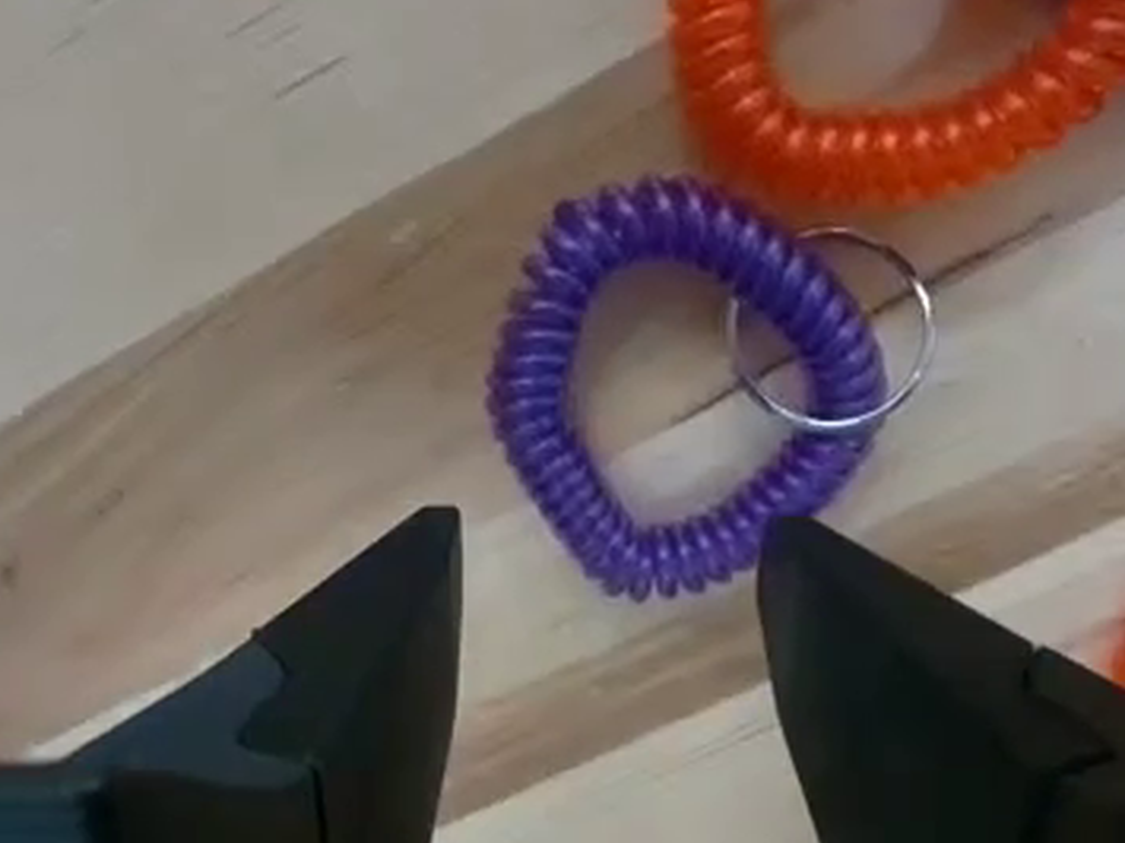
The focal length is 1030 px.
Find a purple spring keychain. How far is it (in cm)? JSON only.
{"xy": [660, 220], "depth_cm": 11.6}
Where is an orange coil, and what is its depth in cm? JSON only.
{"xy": [898, 156], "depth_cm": 10.9}
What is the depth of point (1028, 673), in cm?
7.2
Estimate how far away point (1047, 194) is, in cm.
12.3
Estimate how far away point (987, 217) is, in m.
0.12
